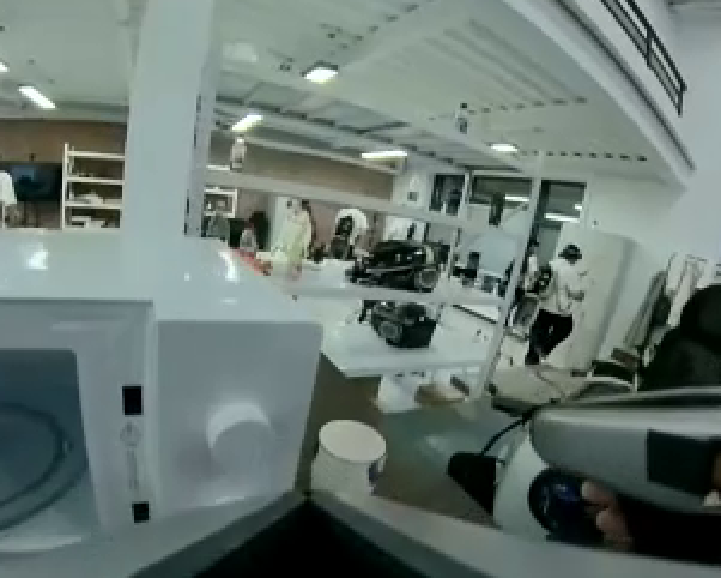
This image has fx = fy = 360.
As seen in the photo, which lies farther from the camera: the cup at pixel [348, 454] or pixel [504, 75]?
pixel [504, 75]
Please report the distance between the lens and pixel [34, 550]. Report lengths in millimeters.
156 mm
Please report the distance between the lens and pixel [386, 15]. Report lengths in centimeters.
225.0 cm
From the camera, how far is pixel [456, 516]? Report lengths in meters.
0.379 m
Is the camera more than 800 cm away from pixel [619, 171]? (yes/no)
no
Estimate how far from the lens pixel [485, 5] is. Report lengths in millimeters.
1612 mm
